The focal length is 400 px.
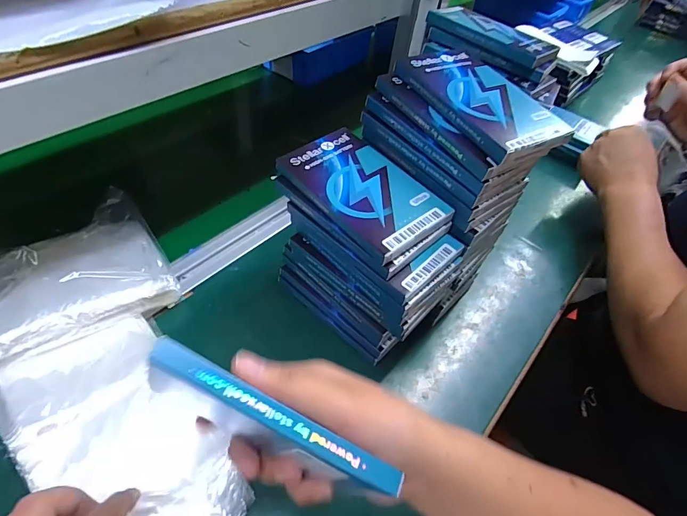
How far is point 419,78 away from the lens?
0.330 meters

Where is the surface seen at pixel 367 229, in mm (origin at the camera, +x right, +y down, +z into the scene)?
(18, -21, 299)

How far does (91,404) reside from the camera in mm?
299

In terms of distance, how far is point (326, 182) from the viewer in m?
0.323

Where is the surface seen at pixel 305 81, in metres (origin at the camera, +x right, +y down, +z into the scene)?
(-0.068, -0.312, 0.711)

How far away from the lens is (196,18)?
29.9 cm

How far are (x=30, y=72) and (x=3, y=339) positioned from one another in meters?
0.200

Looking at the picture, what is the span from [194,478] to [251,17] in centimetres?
36.1

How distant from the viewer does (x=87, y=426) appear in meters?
0.292

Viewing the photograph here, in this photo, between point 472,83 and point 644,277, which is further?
point 644,277

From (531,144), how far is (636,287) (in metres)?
0.208

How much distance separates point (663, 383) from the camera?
34.7 centimetres

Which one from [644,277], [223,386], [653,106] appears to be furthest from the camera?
[653,106]

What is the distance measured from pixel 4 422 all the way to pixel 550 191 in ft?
2.177

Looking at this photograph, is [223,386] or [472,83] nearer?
[223,386]

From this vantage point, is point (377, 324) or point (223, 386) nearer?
point (223, 386)

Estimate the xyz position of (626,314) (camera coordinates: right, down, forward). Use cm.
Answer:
(27.2, 5.5, 38.5)

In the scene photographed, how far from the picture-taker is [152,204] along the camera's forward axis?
2.701ft

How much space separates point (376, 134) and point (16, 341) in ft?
1.109

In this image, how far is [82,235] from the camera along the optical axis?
0.399 m

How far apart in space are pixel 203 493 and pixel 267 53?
0.364 metres

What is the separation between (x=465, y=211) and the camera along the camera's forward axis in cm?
31.6

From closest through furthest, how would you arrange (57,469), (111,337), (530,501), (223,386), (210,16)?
(223,386)
(530,501)
(57,469)
(210,16)
(111,337)
